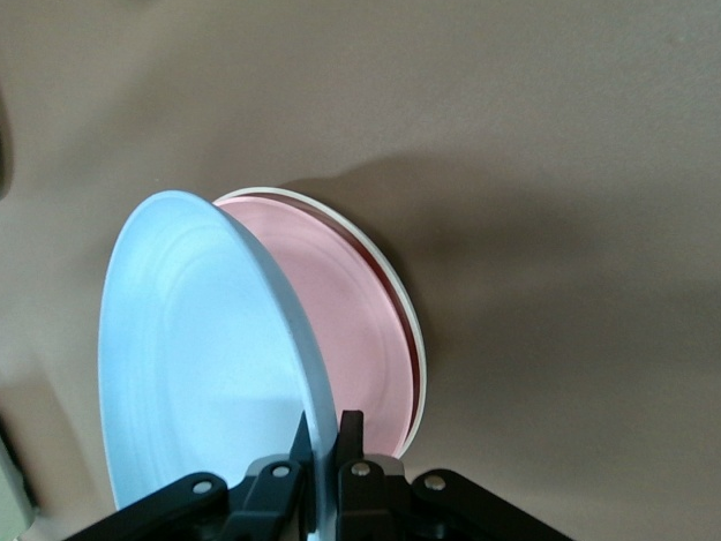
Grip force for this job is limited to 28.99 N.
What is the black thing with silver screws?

It is a gripper.

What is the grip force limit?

28.99 N

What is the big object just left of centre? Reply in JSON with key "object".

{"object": "blue plate"}

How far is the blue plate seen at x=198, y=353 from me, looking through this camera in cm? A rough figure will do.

22

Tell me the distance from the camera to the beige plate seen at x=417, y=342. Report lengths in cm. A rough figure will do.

22

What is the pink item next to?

The pink plate is next to the blue plate.

